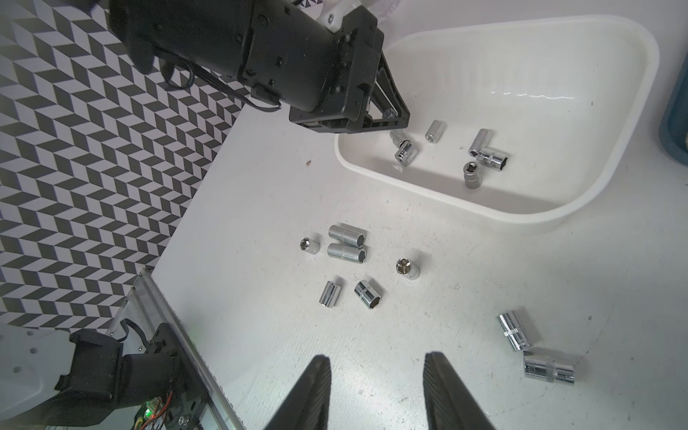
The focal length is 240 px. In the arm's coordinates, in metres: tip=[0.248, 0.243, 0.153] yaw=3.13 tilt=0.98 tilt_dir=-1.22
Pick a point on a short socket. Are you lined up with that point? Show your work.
Short socket: at (309, 245)
Spot straight below the gripper: (436, 349)
Error right in the picture ≈ -0.137 m
Error up in the picture ≈ 0.105 m
Picture right, in the arm's axes = (cos(yaw), sin(yaw)) = (cos(3.13), sin(3.13)) = (-1.000, 0.012)
Picture up, in the arm's axes = (-sin(yaw), cos(yaw)) = (-0.012, -1.000)
Move = error right · picture right + error up · picture up = -0.137 · (-1.000, 0.012) + 0.105 · (-0.012, -1.000) = (0.136, -0.107) m
Target = tip + move = (0.248, 0.243) + (0.136, -0.107) = (0.384, 0.136) m
Length of the move = √(0.136² + (-0.107)²) = 0.173 m
Lined up (within 0.02 m)? 0.173 ≥ 0.02, so no
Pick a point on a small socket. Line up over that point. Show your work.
Small socket: at (471, 169)
Spot straight below the gripper: (436, 349)
Error right in the picture ≈ 0.055 m
Error up in the picture ≈ 0.147 m
Picture right, in the arm's axes = (cos(yaw), sin(yaw)) = (cos(3.13), sin(3.13)) = (-1.000, 0.012)
Picture up, in the arm's axes = (-sin(yaw), cos(yaw)) = (-0.012, -1.000)
Move = error right · picture right + error up · picture up = 0.055 · (-1.000, 0.012) + 0.147 · (-0.012, -1.000) = (-0.057, -0.146) m
Target = tip + move = (0.248, 0.243) + (-0.057, -0.146) = (0.191, 0.097) m
Length of the move = √((-0.057)² + (-0.146)²) = 0.157 m
Lined up before moving (within 0.02 m)? 0.157 ≥ 0.02, so no
